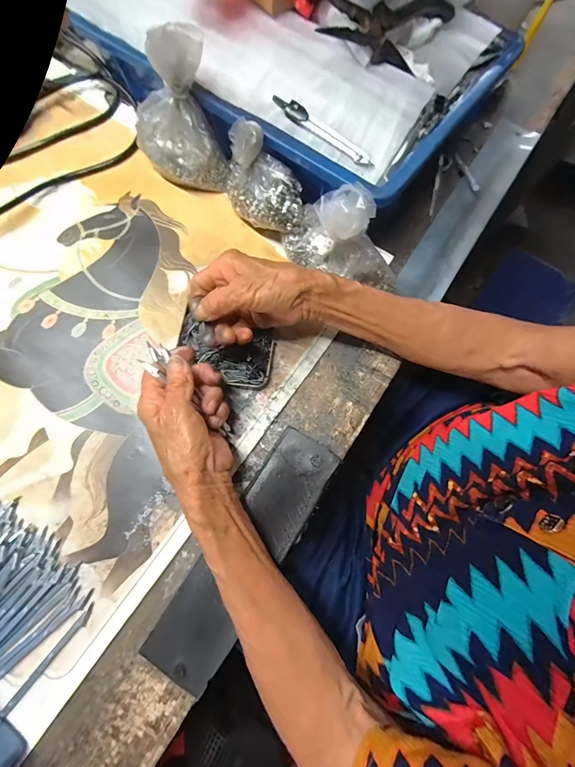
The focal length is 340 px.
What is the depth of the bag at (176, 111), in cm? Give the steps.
Edges: (169, 21), (203, 191)
Real span ≈ 17.8 cm
Span in the image = sqrt((203 - 169)^2 + (191 - 21)^2) = 173 px
Depth = focal length * real span / span in the image = 340 * 17.8 / 173 = 35.0 cm
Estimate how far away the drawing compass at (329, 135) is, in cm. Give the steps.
Edges: (273, 96), (368, 166)
Real span ≈ 11.2 cm
Span in the image = sqrt((368 - 273)^2 + (166 - 96)^2) = 118 px
Depth = focal length * real span / span in the image = 340 * 11.2 / 118 = 32.3 cm
